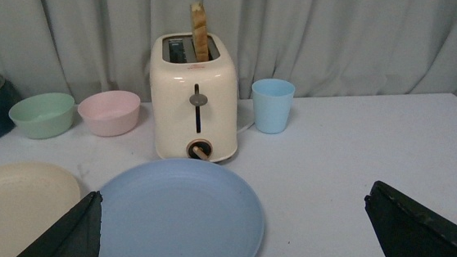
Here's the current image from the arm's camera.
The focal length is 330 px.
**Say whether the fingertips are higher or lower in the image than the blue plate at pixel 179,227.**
higher

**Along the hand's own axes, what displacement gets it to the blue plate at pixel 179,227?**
left: 2.9 centimeters, then down: 26.0 centimeters, then forward: 21.9 centimeters

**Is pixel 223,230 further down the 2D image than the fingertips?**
yes

